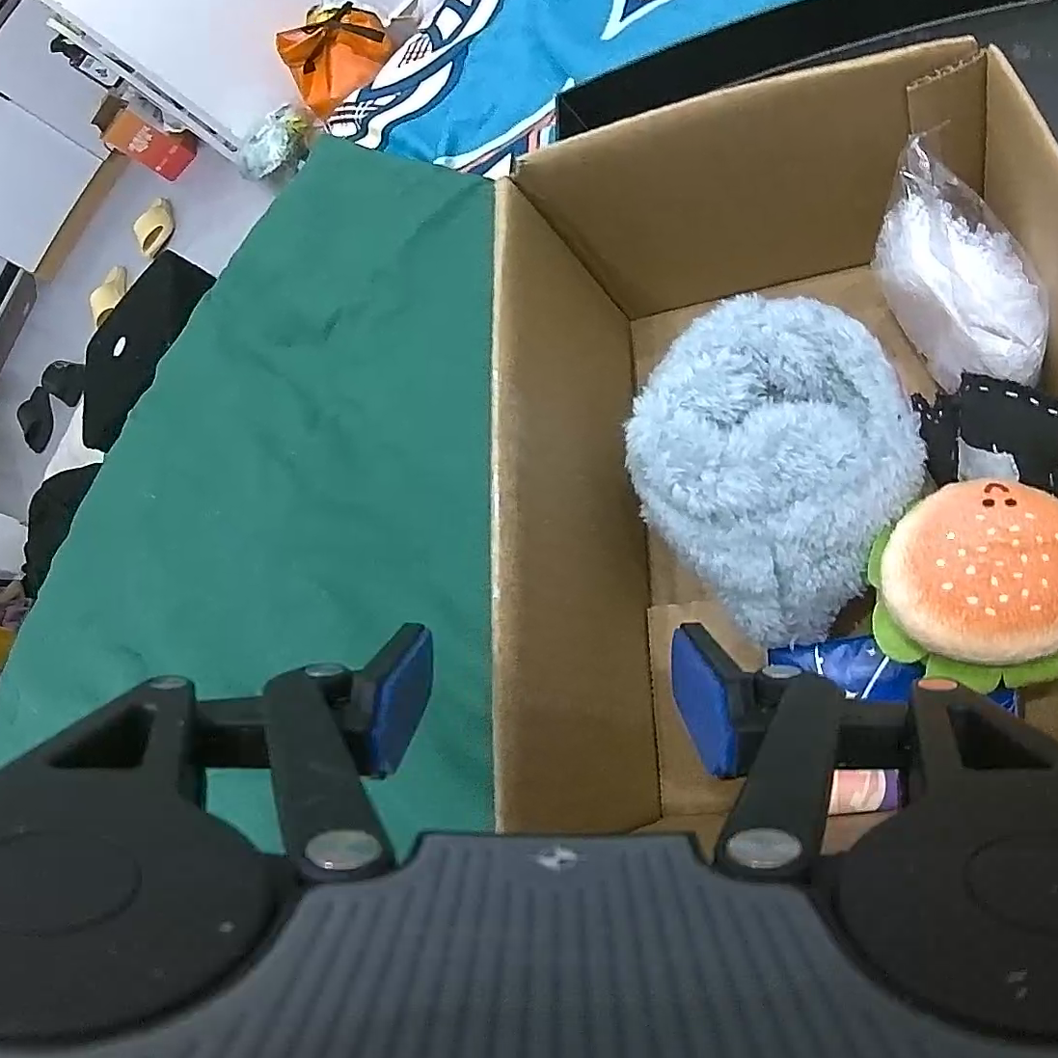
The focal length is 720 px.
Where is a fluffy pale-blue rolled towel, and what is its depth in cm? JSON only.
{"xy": [768, 459], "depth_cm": 15.5}
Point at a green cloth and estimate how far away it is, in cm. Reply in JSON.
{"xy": [313, 401], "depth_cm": 35.7}
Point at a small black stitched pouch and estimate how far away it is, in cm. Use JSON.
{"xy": [997, 430], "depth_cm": 15.2}
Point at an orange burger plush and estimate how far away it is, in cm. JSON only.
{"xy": [990, 577], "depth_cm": 13.0}
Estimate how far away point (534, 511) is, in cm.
16.6
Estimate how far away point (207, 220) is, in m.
1.35
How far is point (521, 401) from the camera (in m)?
0.17
